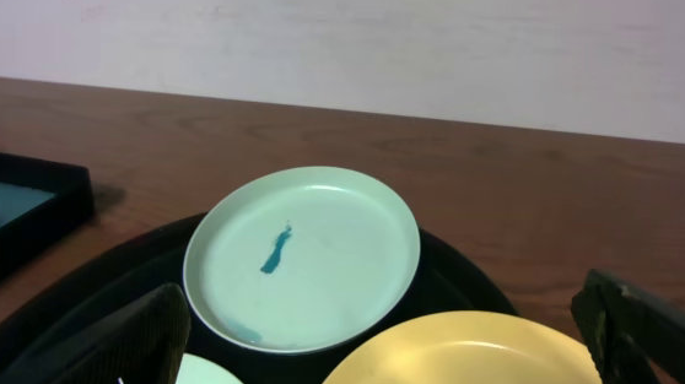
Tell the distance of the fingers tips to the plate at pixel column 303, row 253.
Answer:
~25.1 cm
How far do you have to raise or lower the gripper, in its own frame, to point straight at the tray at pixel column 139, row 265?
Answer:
14.5 cm down
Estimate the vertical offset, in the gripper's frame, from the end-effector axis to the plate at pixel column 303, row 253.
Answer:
13.7 cm down
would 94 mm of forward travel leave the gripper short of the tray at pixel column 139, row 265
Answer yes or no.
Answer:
yes
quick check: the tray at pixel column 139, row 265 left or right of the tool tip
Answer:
left
